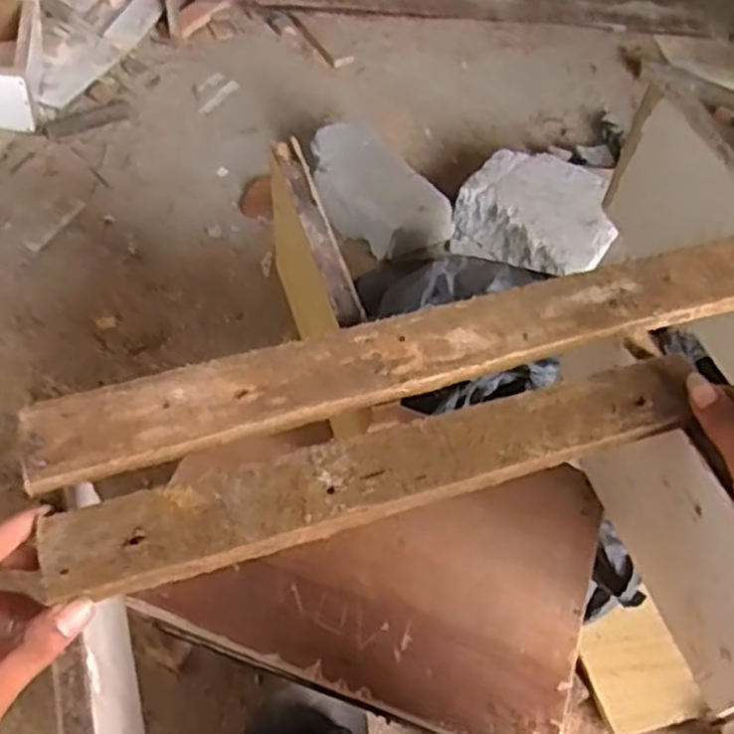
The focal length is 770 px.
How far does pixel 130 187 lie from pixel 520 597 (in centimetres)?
76.3

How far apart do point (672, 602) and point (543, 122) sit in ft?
2.787

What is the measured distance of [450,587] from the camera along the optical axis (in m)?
0.552

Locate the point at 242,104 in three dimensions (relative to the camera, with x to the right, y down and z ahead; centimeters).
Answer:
(-18.7, -39.2, 115.6)

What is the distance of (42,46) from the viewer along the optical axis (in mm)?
1146

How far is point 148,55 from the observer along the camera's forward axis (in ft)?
3.874

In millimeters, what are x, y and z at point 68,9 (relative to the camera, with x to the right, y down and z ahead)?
(-469, -561, 1212)

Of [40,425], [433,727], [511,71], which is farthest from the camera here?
[511,71]

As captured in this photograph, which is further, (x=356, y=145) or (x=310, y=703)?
(x=356, y=145)

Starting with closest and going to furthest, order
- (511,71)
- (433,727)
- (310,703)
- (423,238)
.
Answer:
(433,727)
(310,703)
(423,238)
(511,71)

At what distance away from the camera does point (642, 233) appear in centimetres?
73.5

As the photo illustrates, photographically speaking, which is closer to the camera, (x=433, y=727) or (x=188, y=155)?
(x=433, y=727)

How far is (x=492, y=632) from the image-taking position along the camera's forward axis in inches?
21.10

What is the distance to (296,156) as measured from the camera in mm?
592

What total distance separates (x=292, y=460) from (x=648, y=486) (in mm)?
251

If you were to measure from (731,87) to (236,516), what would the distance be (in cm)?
121.6

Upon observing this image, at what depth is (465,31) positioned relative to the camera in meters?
1.273

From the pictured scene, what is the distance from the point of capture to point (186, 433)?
428 mm

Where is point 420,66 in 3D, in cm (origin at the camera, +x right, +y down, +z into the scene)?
(8.4, -47.6, 122.2)

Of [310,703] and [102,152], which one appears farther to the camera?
[102,152]

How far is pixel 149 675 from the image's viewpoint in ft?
2.258

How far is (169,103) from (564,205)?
1.935 ft

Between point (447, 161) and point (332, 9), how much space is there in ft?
1.206
